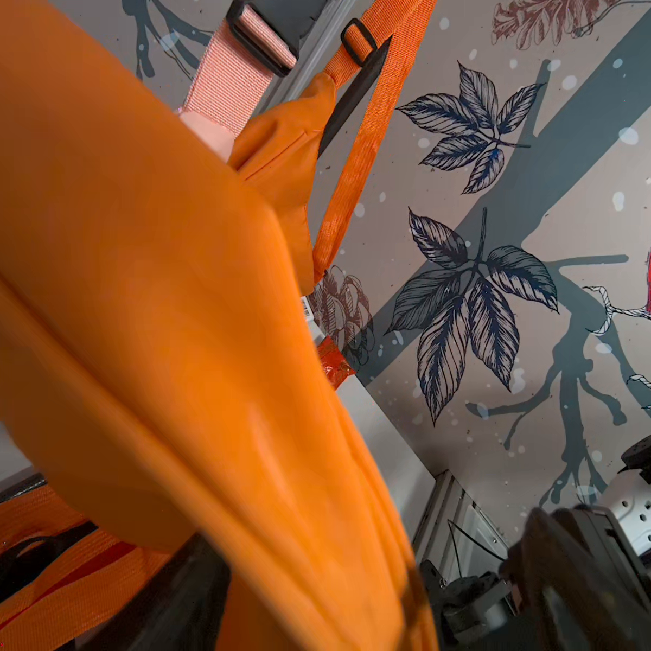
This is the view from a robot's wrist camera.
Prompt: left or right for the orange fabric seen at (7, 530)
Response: It's left for the orange fabric seen at (7, 530).

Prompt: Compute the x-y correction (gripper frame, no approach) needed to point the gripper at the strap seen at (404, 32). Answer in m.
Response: Go 0.03 m right and 0.15 m up.

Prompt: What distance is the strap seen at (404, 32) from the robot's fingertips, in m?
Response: 0.37 m from the fingertips.

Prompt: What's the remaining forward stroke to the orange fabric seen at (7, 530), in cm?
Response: Roughly 10 cm ahead of the tips.

